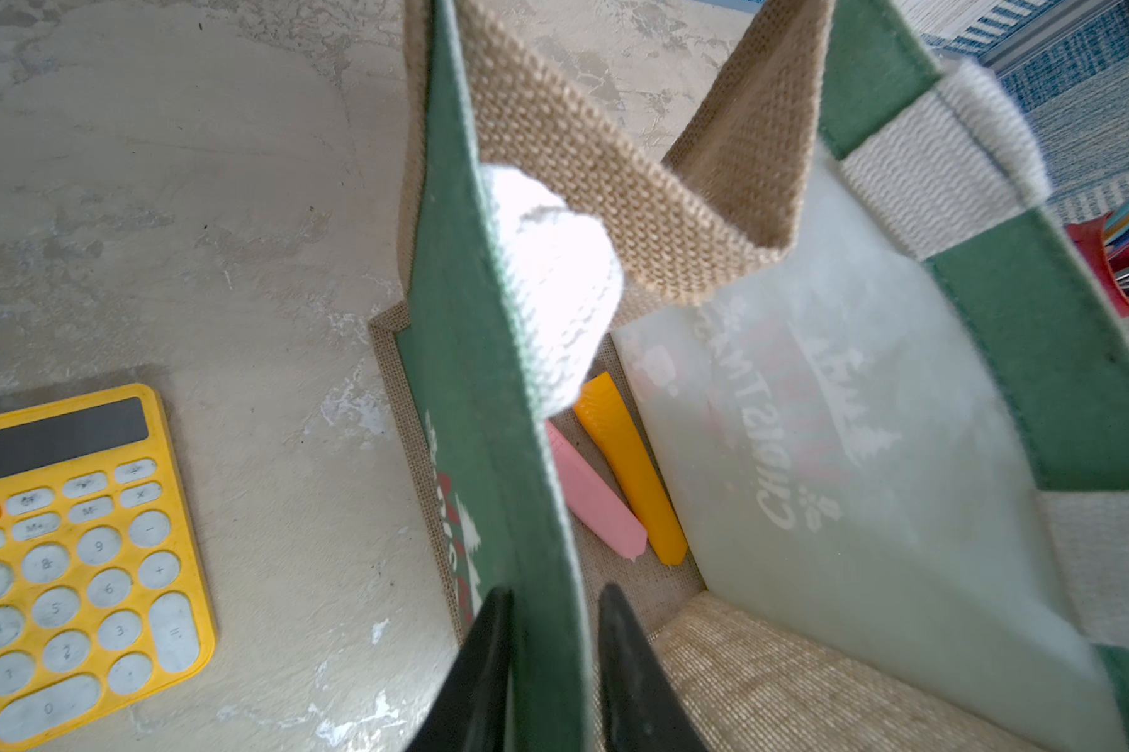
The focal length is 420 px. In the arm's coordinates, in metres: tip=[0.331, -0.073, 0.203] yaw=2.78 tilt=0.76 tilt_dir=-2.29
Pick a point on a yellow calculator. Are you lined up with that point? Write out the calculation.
Yellow calculator: at (93, 619)
Where the gripper would land if lowered straight down: (465, 518)
Gap right in the image ≈ -0.171 m
Gap up in the image ≈ -0.035 m
Image right, in the arm's axes = (cos(yaw), sin(yaw)) = (cos(2.78), sin(2.78)) = (-0.935, 0.354)
Image up, in the arm's axes = (-sin(yaw), cos(yaw)) = (-0.354, -0.935)
Move = gap right × image right + gap up × image up = -0.171 × (-0.935, 0.354) + (-0.035) × (-0.354, -0.935) = (0.172, -0.028) m
Goal = tip + move = (0.331, -0.073) + (0.172, -0.028) = (0.503, -0.101) m
Length of the move = √(0.172² + (-0.028)²) = 0.174 m
Lined up (within 0.02 m)? 0.174 ≥ 0.02, so no
